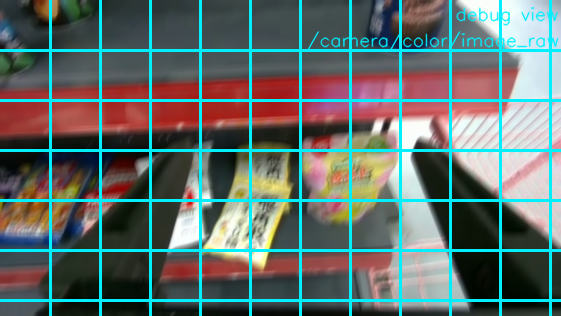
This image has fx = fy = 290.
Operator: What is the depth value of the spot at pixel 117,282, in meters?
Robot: 0.064
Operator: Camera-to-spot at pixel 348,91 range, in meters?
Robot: 0.246
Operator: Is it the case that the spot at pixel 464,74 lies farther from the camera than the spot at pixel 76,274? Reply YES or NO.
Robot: YES
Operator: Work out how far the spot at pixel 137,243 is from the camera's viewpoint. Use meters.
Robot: 0.077
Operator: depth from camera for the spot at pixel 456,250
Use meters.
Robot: 0.095
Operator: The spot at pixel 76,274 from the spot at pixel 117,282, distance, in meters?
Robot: 0.010
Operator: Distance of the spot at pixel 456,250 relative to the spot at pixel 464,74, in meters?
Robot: 0.207
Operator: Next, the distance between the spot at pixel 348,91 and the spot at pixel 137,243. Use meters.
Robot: 0.211
